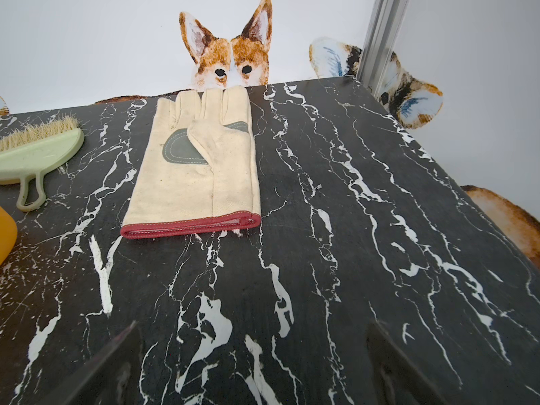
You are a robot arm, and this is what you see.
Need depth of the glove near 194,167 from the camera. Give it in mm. roughly 253 mm
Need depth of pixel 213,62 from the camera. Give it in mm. roughly 391 mm
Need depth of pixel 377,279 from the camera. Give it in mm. roughly 186 mm
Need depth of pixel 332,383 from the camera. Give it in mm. roughly 144 mm
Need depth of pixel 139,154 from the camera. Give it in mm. roughly 283 mm
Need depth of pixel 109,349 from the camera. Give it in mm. roughly 70 mm
